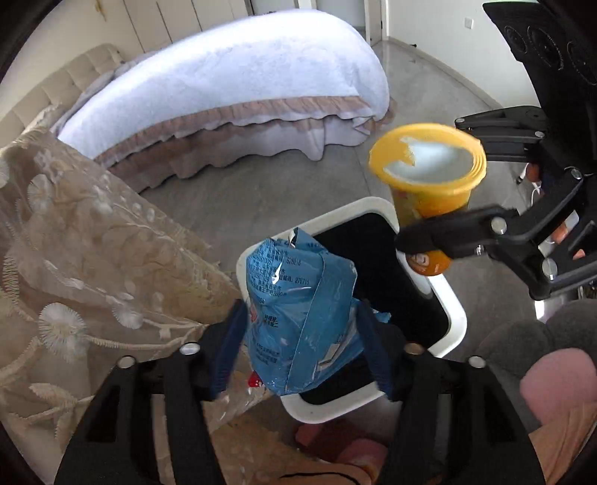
distance camera to the bed at (231,75) ... 45.3 cm
which farther the white bin at (455,310) vs the point at (245,138) ... the point at (245,138)
the blue bag at (299,317) z-depth ... 9.7 cm
